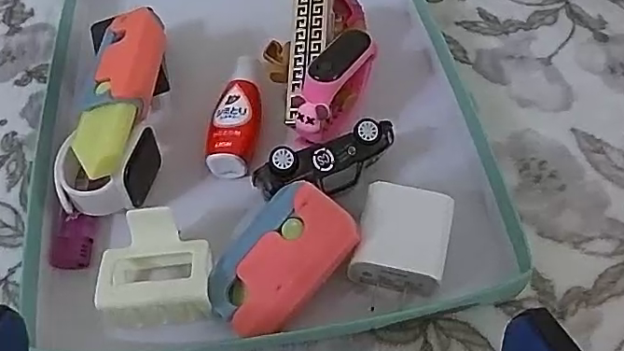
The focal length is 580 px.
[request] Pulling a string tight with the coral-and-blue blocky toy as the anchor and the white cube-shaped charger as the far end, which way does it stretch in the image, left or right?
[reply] Right
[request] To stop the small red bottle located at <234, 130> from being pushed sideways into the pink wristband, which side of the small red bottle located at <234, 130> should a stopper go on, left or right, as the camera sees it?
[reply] Right
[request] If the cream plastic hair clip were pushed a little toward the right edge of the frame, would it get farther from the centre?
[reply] No
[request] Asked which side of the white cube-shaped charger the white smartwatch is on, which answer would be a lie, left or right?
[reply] Right
